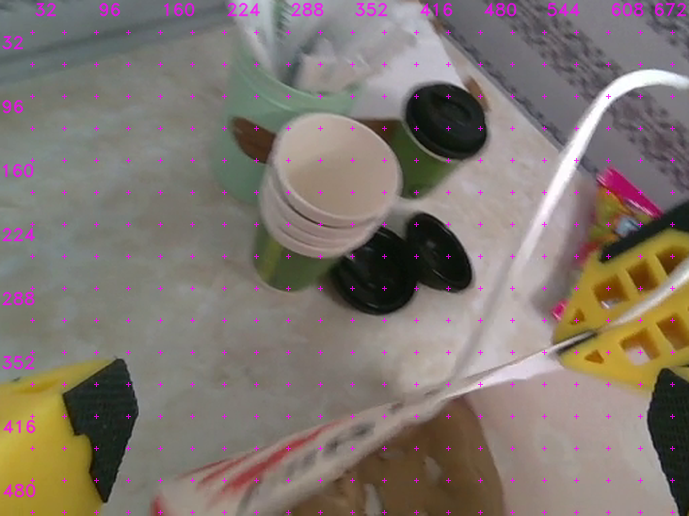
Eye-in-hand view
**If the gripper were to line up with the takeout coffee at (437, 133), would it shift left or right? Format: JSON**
{"answer": "right"}

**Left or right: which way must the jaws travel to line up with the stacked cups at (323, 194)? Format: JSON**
{"answer": "left"}

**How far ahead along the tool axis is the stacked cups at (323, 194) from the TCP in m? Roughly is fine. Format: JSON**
{"answer_m": 0.32}

